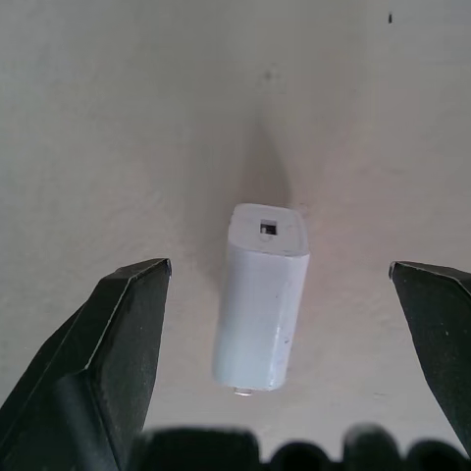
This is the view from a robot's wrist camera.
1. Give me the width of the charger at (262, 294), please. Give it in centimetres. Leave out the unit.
2.3
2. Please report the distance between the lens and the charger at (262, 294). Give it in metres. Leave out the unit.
0.109
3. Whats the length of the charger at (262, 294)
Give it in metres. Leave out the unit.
0.058
